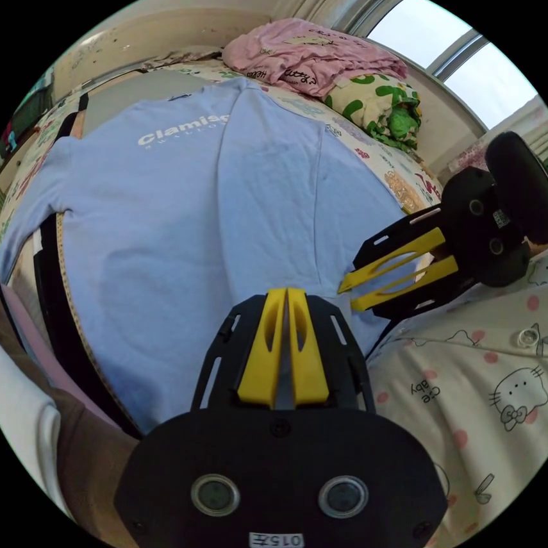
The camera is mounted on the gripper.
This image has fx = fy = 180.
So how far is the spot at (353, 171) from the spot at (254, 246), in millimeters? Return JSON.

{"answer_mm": 353}

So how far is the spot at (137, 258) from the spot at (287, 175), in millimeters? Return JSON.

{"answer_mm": 263}

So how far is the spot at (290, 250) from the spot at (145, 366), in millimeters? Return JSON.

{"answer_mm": 221}

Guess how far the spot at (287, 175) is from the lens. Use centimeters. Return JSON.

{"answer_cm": 29.1}

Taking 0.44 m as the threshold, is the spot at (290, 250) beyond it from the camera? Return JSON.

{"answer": false}

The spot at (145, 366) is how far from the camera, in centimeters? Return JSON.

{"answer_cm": 14.5}

